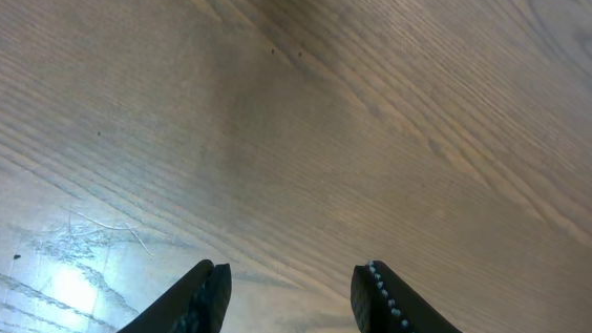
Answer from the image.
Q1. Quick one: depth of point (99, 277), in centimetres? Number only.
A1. 26.2

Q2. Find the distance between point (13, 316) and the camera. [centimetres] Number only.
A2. 24.5

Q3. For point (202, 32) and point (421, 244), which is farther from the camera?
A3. point (421, 244)

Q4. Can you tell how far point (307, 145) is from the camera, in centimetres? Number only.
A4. 31.7

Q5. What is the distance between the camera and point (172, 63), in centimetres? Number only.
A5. 27.7

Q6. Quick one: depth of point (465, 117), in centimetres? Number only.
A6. 37.9

